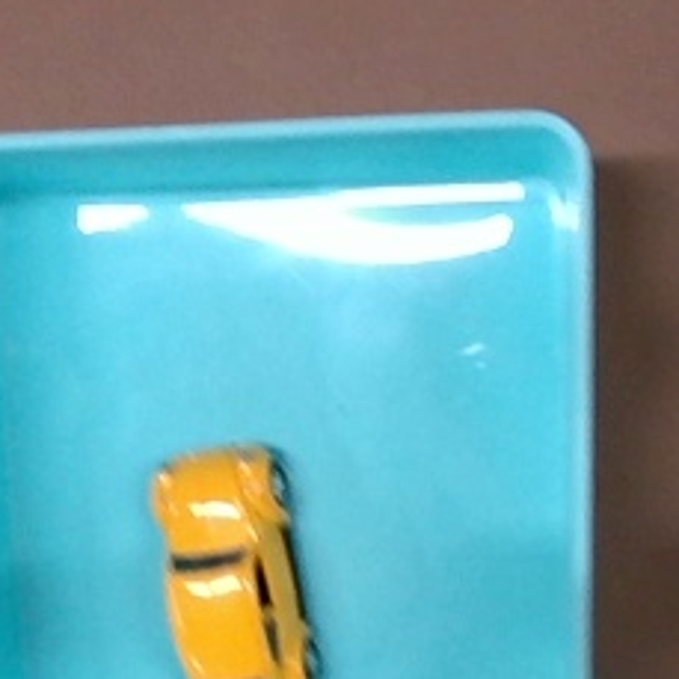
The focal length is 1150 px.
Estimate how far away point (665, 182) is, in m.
0.406
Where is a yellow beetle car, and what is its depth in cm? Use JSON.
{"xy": [220, 499], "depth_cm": 42.1}
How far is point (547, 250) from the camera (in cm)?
41.5
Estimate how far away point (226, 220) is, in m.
0.429
